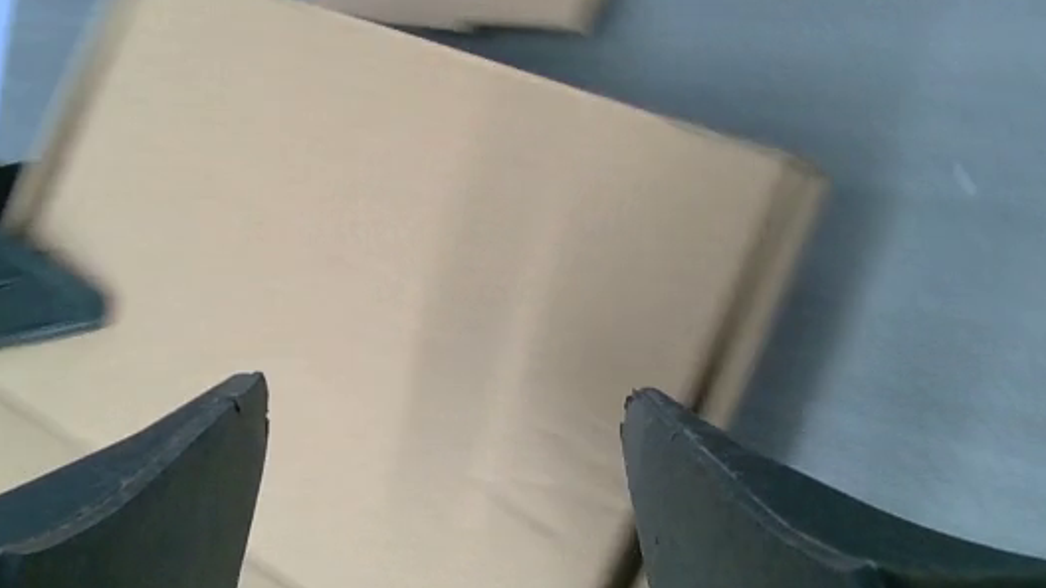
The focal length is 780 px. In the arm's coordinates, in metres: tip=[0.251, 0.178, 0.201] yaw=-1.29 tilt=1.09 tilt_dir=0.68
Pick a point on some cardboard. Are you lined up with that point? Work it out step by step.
Cardboard: at (363, 212)
Spot straight below the gripper: (741, 385)
Gap right in the picture ≈ -0.085 m
Gap up in the picture ≈ 0.058 m
Picture right, in the arm's axes = (cos(yaw), sin(yaw)) = (cos(-1.29), sin(-1.29)) = (0.277, -0.961)
Picture up, in the arm's axes = (-sin(yaw), cos(yaw)) = (0.961, 0.277)
Move = gap right × picture right + gap up × picture up = -0.085 × (0.277, -0.961) + 0.058 × (0.961, 0.277) = (0.032, 0.098) m
New position = tip + move = (0.251, 0.178) + (0.032, 0.098) = (0.283, 0.276) m
Length of the move = √(0.032² + 0.098²) = 0.103 m
Lined up (within 0.02 m)? 0.103 ≥ 0.02, so no
